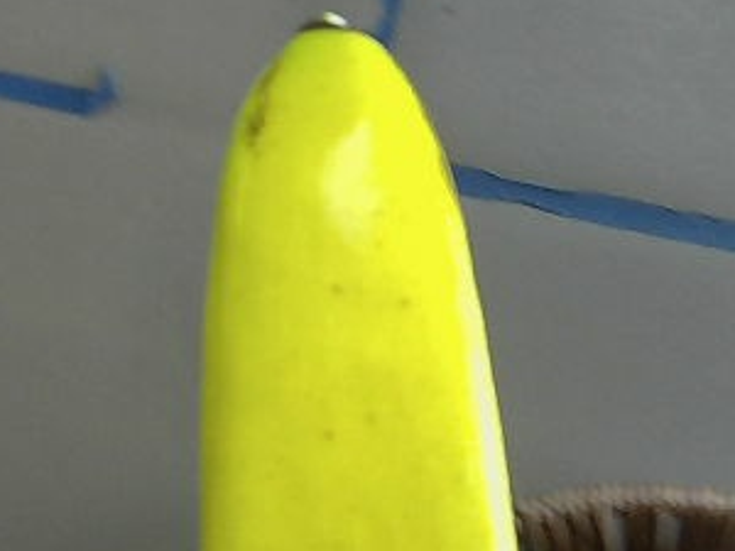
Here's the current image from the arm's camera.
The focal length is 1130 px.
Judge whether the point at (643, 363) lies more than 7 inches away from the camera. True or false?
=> True
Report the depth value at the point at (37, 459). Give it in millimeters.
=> 369 millimeters
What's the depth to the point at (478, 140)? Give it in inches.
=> 15.0 inches
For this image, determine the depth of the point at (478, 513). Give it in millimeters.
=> 134 millimeters
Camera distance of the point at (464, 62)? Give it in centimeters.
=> 38.8 centimeters
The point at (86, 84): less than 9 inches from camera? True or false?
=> False
